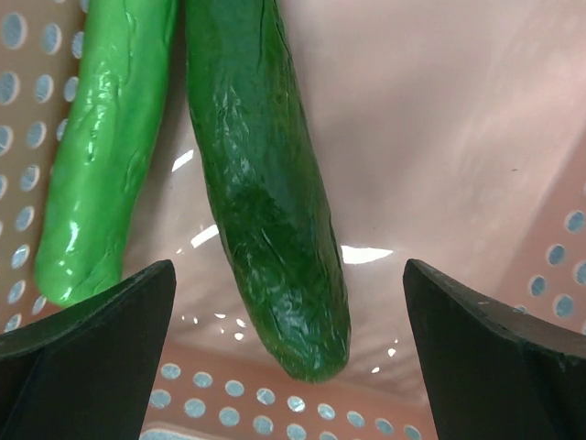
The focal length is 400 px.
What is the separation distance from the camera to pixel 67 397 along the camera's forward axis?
7.8 cm

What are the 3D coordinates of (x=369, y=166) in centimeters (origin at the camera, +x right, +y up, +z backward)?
(3.1, 2.2, -16.2)

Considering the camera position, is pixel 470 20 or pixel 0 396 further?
pixel 470 20

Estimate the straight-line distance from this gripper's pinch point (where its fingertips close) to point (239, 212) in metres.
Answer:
0.03

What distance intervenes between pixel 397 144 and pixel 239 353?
0.12m

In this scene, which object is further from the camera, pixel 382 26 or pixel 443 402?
pixel 382 26

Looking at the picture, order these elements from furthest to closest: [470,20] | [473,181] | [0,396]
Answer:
[473,181] > [470,20] > [0,396]

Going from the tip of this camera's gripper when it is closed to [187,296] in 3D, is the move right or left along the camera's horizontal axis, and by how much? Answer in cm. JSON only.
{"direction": "left", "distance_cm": 4.6}

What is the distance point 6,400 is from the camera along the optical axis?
6.2 cm

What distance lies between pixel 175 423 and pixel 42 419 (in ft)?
0.32

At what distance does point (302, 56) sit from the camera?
14.8 cm

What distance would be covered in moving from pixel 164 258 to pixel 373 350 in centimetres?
10.8

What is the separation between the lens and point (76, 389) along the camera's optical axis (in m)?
0.08

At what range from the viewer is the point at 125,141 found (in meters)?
0.13

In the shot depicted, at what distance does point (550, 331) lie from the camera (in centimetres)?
8.2

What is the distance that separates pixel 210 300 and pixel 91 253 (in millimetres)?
58

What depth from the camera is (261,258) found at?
0.456 ft

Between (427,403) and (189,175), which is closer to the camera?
(189,175)

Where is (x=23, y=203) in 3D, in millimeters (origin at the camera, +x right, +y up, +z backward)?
(-87, 5, -127)

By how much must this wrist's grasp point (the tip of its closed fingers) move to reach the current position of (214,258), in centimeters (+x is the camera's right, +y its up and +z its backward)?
(-3.2, 0.3, -2.3)

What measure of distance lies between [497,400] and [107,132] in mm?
131

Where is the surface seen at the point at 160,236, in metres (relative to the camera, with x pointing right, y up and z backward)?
(-0.056, -0.007, -0.168)

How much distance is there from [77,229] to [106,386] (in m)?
0.06

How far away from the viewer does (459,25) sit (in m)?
0.14

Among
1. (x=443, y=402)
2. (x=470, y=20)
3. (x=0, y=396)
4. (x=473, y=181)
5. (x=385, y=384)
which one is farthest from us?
(x=385, y=384)

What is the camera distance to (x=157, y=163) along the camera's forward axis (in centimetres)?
15.9

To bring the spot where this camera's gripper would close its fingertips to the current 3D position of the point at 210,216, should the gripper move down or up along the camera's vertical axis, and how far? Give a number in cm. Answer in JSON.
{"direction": "up", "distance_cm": 2.0}
